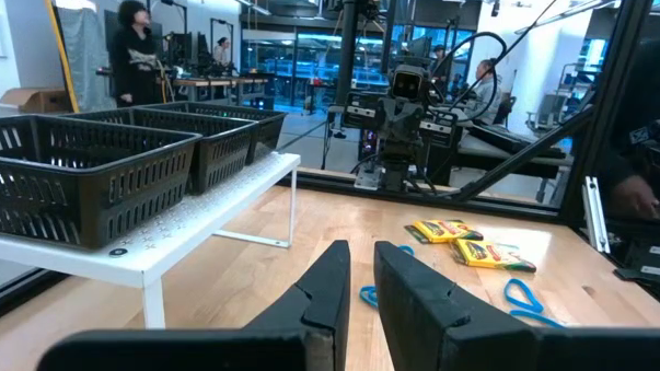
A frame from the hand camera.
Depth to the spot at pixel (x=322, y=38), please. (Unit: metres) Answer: Estimated at 3.959 m.
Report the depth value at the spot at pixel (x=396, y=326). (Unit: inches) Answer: Roughly 3.3 in from the viewpoint.
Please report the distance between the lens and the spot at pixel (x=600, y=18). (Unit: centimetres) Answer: 317.4 cm, roughly.
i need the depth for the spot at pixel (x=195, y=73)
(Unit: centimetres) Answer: The spot at pixel (x=195, y=73) sits about 394.9 cm away.
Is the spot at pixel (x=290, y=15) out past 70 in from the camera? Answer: Yes
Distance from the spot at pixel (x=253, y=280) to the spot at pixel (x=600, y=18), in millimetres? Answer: Approximately 4065 mm.
